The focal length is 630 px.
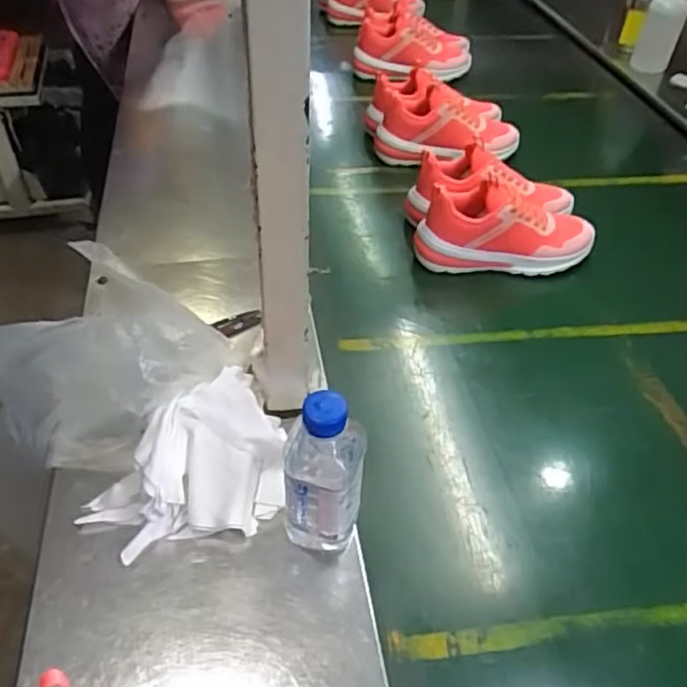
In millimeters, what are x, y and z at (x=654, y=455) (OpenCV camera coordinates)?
(325, 118, 664)

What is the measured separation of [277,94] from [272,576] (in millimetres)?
373

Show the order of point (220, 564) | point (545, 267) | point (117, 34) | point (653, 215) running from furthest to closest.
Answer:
point (117, 34)
point (653, 215)
point (545, 267)
point (220, 564)

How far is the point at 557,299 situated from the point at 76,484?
0.631 m

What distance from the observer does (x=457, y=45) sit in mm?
1331

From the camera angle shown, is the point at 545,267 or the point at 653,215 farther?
the point at 653,215

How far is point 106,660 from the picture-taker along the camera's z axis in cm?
47.9

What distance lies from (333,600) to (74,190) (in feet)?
5.638

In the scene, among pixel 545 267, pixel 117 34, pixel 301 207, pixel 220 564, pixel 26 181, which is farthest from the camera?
pixel 26 181

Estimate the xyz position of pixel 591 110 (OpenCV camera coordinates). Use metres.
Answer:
(0.514, -0.483, 1.317)

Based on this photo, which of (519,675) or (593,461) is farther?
(593,461)

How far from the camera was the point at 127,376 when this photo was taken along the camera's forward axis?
0.576m

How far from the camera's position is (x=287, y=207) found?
48.2 cm

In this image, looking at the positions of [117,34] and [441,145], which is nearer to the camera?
[441,145]

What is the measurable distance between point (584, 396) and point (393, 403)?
8.57 inches

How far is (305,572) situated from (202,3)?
56.58 inches

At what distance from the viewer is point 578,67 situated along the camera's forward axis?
137.0 cm

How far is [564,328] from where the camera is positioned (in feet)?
2.622

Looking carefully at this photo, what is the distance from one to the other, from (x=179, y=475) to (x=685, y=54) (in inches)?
50.91

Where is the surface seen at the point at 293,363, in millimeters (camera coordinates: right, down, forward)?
(-46, 18, 587)

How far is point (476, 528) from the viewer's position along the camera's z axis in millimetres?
593

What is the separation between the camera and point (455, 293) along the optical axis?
2.899 feet

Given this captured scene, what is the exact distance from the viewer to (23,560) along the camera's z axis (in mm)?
1244
